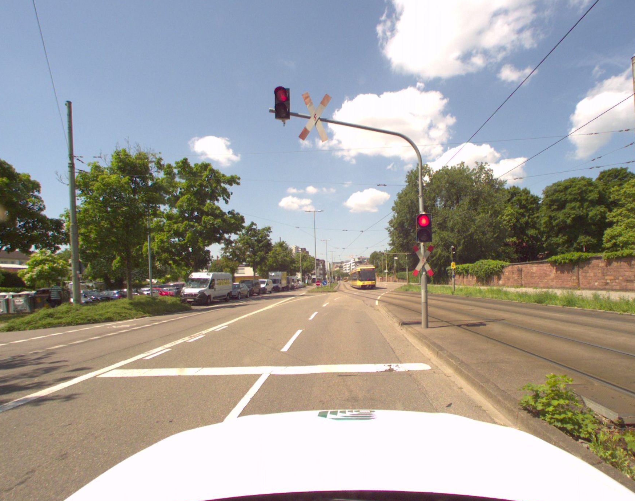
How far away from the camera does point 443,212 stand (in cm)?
4508

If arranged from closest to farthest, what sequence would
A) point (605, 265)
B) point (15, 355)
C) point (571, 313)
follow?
point (15, 355)
point (571, 313)
point (605, 265)

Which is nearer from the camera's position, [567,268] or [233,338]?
[233,338]

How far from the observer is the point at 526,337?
7129 millimetres

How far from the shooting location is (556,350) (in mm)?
5757

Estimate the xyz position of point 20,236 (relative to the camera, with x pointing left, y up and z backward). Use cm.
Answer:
(1765, 75, -2255)

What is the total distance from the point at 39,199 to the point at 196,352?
2127 centimetres

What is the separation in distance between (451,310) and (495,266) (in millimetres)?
20405

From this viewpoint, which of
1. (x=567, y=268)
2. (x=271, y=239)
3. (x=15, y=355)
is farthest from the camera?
(x=271, y=239)

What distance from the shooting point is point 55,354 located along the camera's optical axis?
842 cm

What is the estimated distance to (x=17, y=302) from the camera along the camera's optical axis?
24.4 meters

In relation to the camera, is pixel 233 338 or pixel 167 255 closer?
pixel 233 338

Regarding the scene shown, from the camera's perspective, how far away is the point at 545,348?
5915 mm

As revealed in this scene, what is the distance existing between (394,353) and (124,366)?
5.06 m

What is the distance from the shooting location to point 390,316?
1274cm

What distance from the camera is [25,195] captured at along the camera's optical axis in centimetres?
2050

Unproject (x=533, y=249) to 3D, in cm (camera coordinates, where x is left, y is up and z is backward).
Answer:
(-4669, 8, -7300)

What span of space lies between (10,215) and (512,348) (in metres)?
25.5

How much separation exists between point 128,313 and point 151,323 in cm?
434

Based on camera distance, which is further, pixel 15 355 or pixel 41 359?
pixel 15 355

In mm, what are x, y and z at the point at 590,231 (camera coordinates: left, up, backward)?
(-55622, 3905, -68310)

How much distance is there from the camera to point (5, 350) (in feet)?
31.6

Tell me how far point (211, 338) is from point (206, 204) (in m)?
21.3
